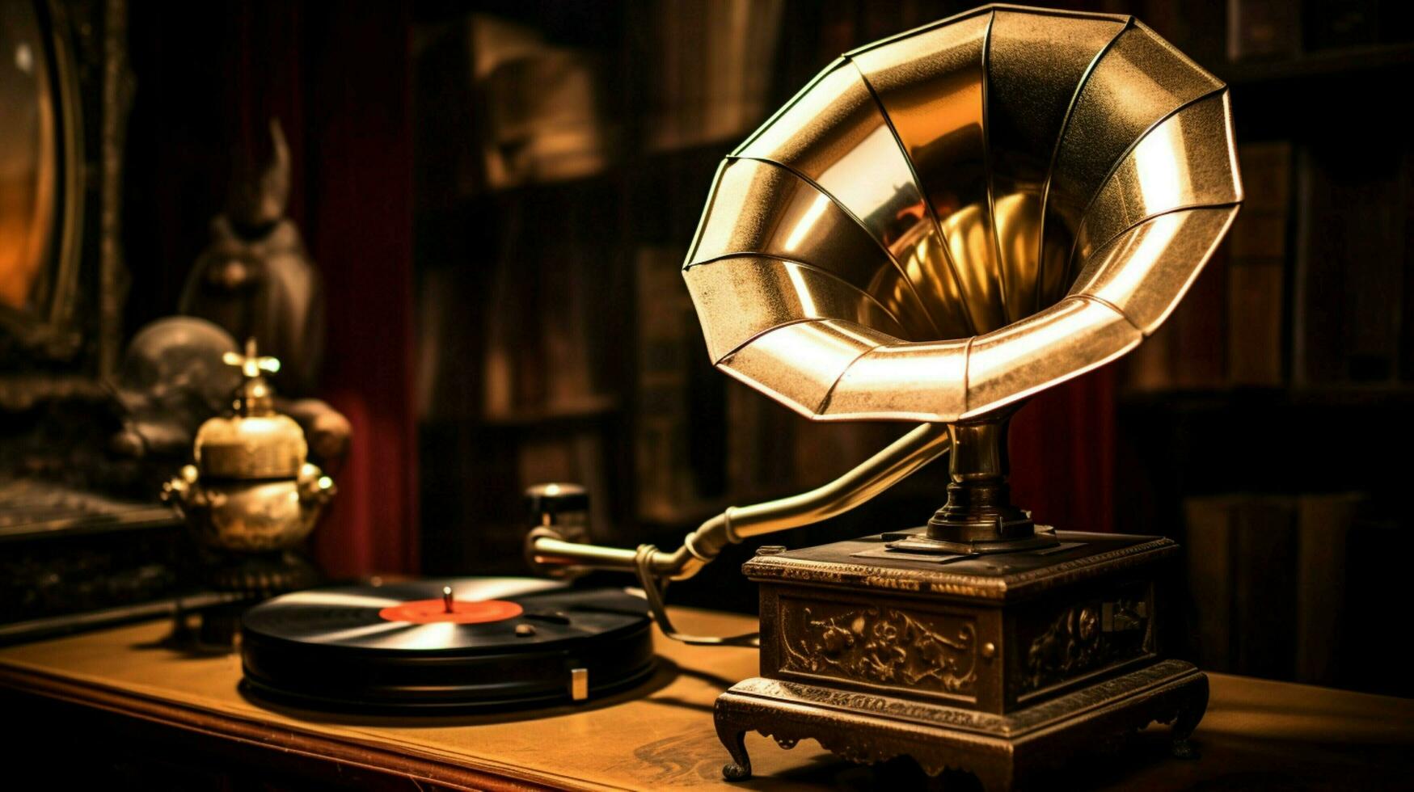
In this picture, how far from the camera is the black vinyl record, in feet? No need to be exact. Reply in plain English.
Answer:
That's 5 ft.
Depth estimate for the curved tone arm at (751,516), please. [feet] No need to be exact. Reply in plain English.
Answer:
Roughly 5 ft.
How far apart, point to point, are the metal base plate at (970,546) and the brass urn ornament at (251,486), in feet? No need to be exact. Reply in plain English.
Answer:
I get 2 ft.
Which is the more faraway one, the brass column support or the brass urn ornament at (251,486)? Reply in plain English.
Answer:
The brass urn ornament is more distant.
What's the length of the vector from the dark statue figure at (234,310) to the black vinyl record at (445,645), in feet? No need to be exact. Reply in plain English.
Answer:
That's roughly 2 ft.
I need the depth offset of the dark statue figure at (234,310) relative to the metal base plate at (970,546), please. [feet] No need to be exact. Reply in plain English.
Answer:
I'd say 2 ft.
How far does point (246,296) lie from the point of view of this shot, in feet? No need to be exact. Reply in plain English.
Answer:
The depth is 6 ft.
